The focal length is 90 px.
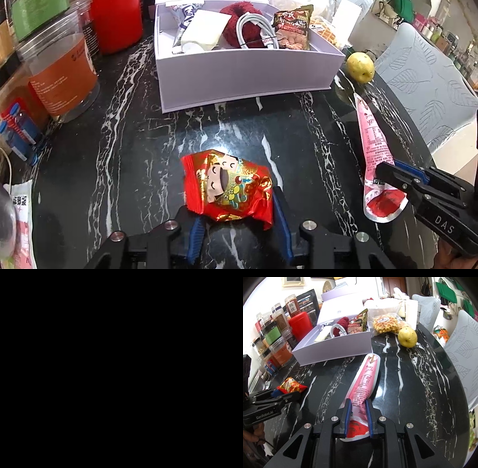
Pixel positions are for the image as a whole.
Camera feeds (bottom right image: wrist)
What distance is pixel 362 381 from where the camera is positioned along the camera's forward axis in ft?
0.433

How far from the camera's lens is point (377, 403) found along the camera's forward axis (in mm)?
135

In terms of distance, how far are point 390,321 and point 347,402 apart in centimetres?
27.2

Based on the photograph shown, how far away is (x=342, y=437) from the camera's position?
6.5 cm

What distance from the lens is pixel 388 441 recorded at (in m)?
0.049

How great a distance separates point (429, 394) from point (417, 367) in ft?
0.221

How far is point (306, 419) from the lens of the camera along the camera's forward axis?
133 mm

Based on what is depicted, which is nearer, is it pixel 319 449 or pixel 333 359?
pixel 319 449

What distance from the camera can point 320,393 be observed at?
16.5cm

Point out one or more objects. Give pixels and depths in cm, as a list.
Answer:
- open lavender box (334, 350): 20.7 cm
- yellow pear (407, 337): 17.6 cm
- long pink pouch (366, 380): 13.2 cm

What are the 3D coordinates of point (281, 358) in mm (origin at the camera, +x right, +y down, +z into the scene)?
(-291, -72, 248)

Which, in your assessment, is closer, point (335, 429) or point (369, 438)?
point (335, 429)

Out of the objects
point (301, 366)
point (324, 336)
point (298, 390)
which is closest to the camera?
point (298, 390)

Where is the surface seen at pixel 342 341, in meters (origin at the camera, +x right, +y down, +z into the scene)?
(-0.035, -0.081, 0.187)

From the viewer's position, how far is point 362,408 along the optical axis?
0.364 ft

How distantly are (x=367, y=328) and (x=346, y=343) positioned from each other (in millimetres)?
91

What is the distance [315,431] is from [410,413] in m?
0.128

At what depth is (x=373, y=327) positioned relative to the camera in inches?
10.81
